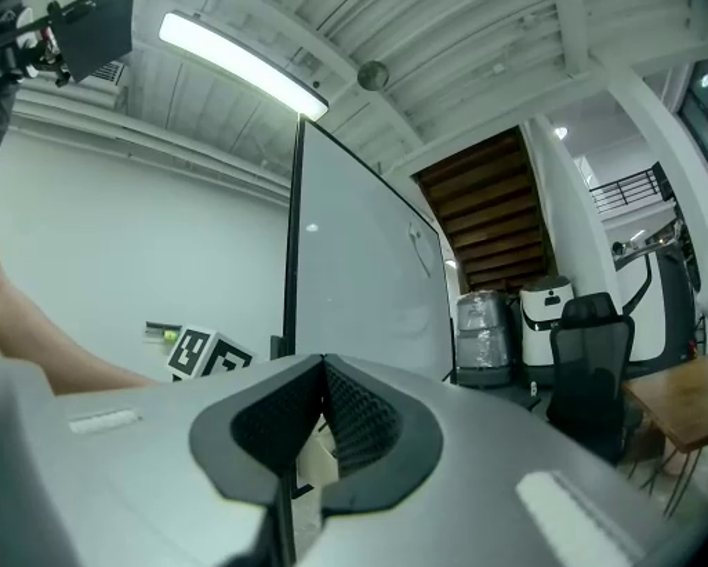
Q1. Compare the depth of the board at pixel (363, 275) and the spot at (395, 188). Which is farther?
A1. spot at (395, 188)

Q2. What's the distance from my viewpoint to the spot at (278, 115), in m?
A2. 1.358

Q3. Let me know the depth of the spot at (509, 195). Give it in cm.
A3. 205.7

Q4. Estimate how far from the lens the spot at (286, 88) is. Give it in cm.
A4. 90.0

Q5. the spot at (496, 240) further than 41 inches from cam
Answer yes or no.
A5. Yes

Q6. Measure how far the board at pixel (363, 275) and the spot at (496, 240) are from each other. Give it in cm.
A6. 278.7

